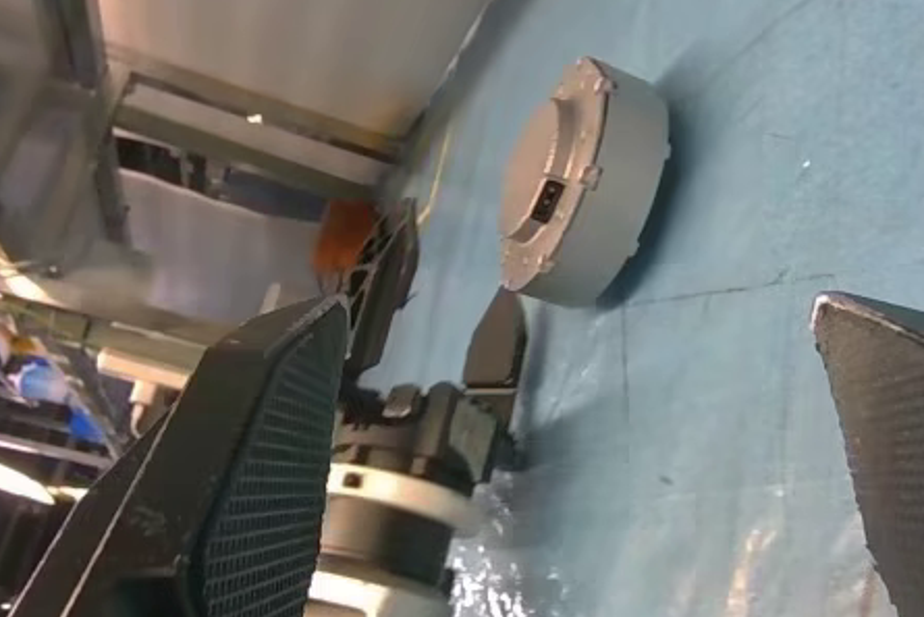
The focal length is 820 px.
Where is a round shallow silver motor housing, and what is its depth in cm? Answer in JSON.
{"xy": [590, 152], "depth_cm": 27.8}
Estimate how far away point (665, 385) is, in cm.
25.9
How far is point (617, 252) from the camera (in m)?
0.29
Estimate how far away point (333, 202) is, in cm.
111.7
